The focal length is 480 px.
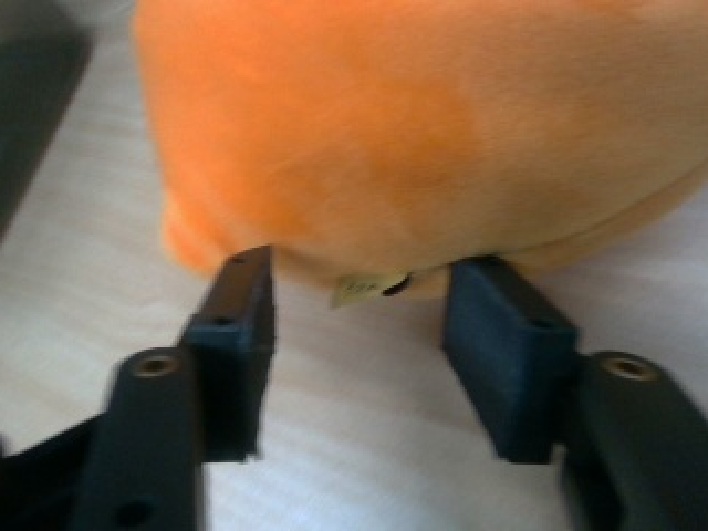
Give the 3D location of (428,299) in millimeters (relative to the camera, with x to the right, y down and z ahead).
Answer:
(22, 10, 147)

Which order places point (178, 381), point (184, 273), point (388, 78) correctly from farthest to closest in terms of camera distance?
point (184, 273)
point (388, 78)
point (178, 381)

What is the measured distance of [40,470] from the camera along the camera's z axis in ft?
0.196

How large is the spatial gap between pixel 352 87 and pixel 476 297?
0.053m

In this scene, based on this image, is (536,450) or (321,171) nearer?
(536,450)

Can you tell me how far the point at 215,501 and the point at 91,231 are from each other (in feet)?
0.448

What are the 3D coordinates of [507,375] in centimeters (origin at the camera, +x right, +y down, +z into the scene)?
(2.4, 1.7, 7.9)

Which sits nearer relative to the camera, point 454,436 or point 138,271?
point 454,436

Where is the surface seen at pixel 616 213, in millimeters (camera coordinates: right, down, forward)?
(59, -12, 114)

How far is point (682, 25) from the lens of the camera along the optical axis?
0.296ft

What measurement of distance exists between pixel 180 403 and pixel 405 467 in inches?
3.50

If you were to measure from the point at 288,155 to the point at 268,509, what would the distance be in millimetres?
104

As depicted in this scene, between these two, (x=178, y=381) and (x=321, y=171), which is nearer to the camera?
(x=178, y=381)

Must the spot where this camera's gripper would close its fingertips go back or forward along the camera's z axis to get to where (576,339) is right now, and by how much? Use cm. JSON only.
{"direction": "back", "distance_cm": 3.9}

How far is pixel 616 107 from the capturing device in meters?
0.097

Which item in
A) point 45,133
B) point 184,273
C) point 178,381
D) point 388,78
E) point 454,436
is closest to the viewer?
point 178,381

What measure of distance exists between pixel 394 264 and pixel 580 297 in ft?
0.194

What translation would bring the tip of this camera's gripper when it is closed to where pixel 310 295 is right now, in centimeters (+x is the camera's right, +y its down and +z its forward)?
(-1.4, 0.4, 4.9)

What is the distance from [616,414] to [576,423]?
0.012 metres

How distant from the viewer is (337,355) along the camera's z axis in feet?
0.496

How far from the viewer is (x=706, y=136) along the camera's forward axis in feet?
0.332

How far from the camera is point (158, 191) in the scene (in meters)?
0.206

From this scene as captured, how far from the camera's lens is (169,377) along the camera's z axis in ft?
0.218

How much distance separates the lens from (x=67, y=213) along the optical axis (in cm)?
22.5

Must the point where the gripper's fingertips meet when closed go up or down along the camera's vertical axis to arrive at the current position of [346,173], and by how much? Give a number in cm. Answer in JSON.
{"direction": "up", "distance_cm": 2.8}

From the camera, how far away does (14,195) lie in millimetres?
247

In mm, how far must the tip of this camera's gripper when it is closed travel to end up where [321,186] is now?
27
